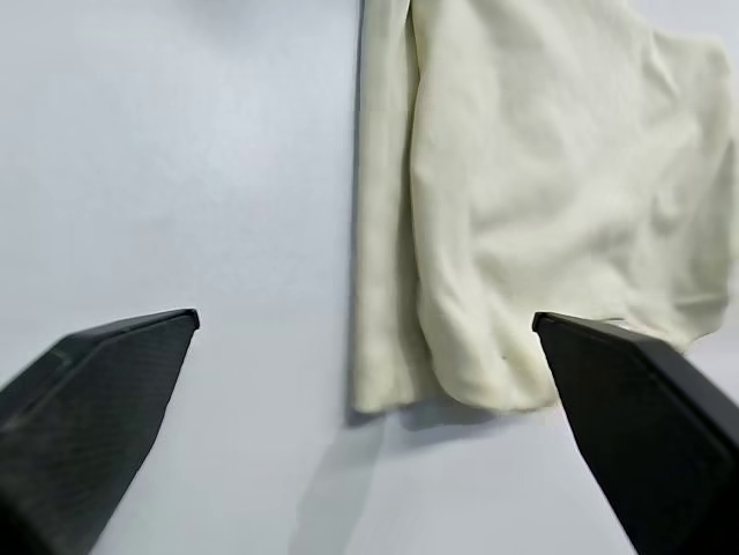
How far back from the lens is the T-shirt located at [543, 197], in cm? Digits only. 17.3
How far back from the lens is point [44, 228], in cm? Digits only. 9.8
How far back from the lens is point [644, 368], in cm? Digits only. 6.0
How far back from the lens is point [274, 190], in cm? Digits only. 12.4
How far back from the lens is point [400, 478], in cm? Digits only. 14.4
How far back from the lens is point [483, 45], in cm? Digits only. 15.1
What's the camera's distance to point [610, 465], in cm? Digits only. 6.9
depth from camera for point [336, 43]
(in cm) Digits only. 13.3
